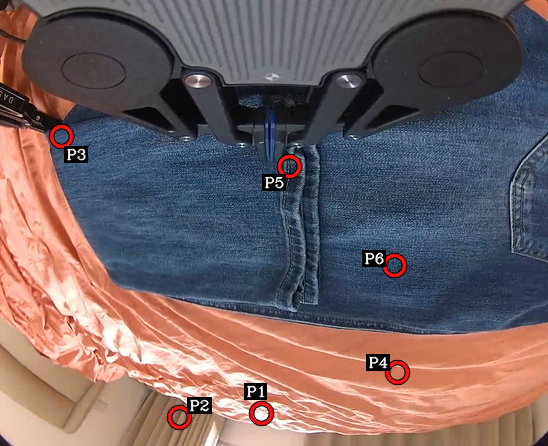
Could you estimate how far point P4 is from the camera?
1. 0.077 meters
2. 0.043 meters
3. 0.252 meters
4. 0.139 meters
3. 0.252 meters
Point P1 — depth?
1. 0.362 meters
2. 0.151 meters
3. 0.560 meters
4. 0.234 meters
3. 0.560 meters
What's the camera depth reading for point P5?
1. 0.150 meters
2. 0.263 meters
1. 0.150 meters
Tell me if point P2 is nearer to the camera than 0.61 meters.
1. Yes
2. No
2. No
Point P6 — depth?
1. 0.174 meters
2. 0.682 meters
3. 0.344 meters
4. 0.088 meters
1. 0.174 meters
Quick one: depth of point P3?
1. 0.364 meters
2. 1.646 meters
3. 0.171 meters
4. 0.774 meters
3. 0.171 meters
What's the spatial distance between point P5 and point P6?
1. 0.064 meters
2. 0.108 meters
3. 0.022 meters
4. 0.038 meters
2. 0.108 meters
